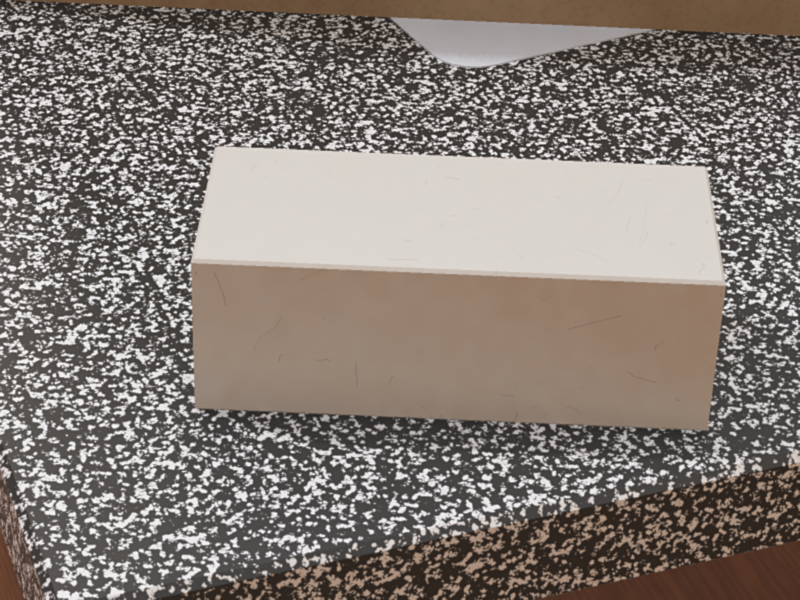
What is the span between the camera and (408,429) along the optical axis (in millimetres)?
549

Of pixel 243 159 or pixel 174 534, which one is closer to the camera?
pixel 174 534

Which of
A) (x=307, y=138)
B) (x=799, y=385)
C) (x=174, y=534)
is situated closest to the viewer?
(x=174, y=534)

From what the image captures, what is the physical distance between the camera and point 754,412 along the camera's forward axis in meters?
0.559

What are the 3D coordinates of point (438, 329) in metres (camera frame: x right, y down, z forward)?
(0.009, 0.007, 0.537)

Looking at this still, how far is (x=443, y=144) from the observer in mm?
669

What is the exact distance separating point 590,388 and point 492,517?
0.148 ft

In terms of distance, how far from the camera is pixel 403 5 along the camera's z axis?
73.6 centimetres

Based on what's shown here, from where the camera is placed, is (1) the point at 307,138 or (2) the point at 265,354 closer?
(2) the point at 265,354

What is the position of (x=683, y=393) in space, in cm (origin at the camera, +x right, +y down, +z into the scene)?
(6.9, 2.3, 54.5)

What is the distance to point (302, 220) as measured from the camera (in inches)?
21.46

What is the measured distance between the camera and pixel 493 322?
1.756 feet

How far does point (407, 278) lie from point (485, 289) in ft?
0.062

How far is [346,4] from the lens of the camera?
737mm

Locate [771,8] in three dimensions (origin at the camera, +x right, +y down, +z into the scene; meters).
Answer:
(0.122, -0.096, 0.731)

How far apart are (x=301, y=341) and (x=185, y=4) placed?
23.1 centimetres

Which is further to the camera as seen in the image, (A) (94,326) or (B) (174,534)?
(A) (94,326)

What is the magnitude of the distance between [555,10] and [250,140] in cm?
12.6

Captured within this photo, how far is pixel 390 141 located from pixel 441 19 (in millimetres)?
84

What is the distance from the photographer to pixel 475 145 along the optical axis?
669mm

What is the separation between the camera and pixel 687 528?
1.785ft

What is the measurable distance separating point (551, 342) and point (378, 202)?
0.185 ft

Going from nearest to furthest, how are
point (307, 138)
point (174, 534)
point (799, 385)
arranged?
point (174, 534)
point (799, 385)
point (307, 138)
